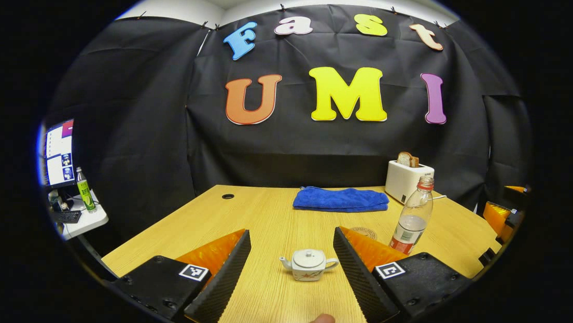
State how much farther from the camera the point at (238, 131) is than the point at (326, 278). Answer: ~529 mm
